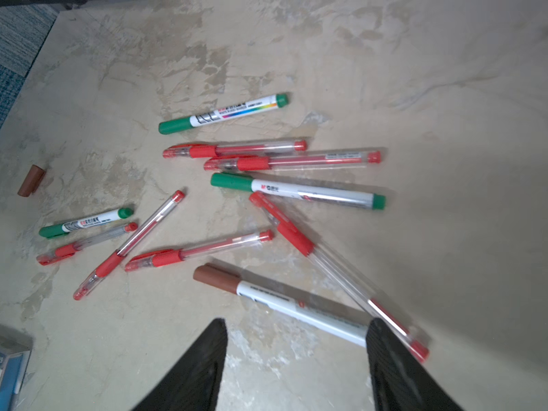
**Which horizontal and vertical shift centers the end effector on the white plastic marker located at [240, 182]?**
Left 0.04 m, then up 0.02 m

**how far is the pen located at [96, 276] away from the gripper tips**
0.24 m

**Estimate how much forward motion is left before the fingertips come level with the white plastic marker located at [240, 182].**
0.12 m

